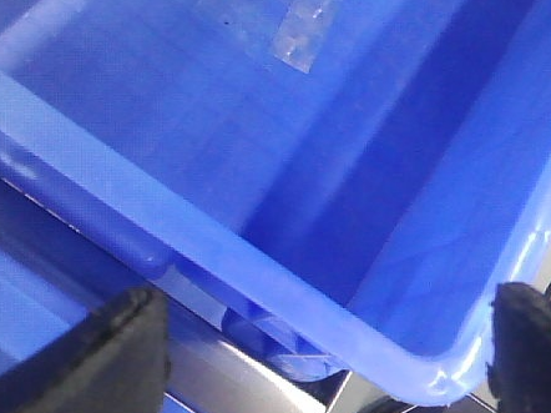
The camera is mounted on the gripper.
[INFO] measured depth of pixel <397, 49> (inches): 17.4
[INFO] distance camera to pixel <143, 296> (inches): 4.4
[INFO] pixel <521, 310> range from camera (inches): 4.1
